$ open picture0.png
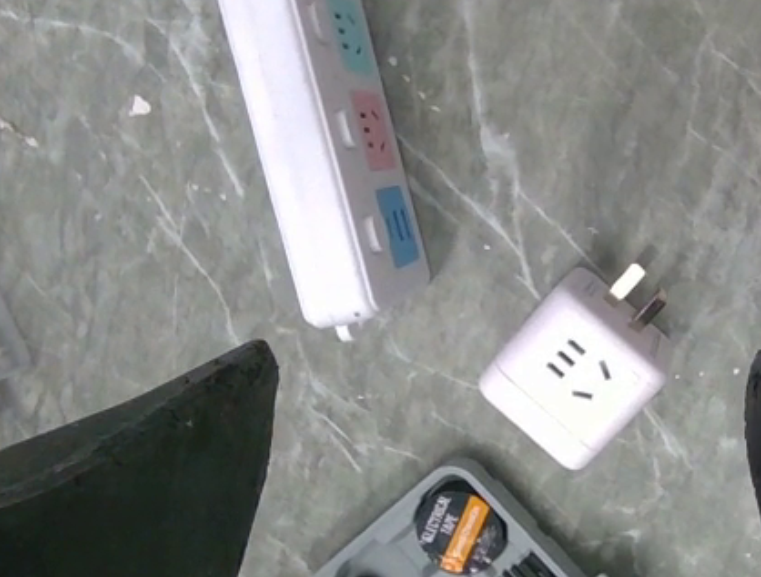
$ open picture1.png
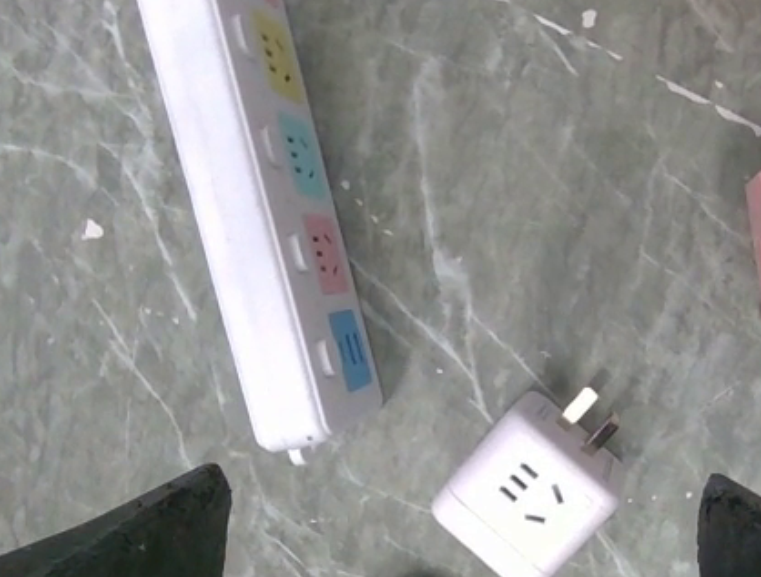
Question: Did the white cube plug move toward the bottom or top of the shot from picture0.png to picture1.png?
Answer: bottom

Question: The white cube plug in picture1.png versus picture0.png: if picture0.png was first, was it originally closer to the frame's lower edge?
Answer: no

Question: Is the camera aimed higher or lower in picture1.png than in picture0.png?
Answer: higher

